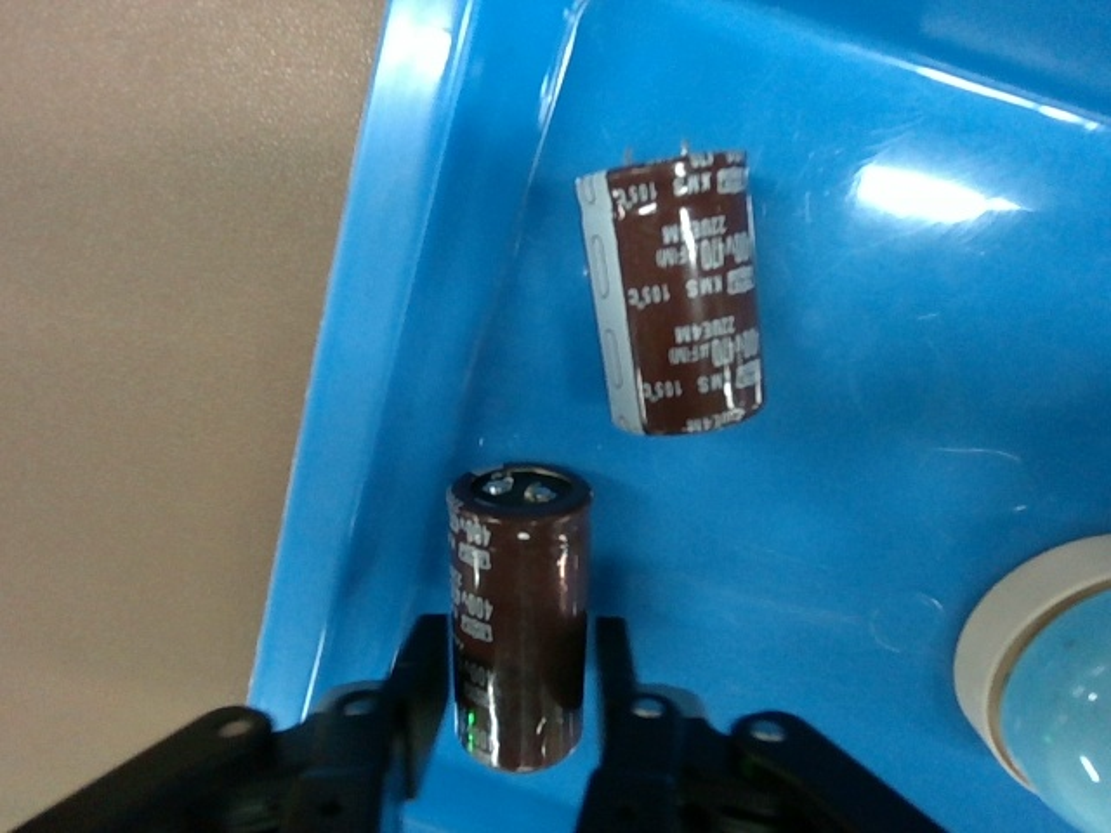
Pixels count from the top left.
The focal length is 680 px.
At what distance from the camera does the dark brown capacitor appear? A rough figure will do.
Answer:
Maybe 0.13 m.
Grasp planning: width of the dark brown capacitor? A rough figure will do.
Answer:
About 0.03 m.
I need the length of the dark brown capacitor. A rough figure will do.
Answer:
Maybe 0.07 m.
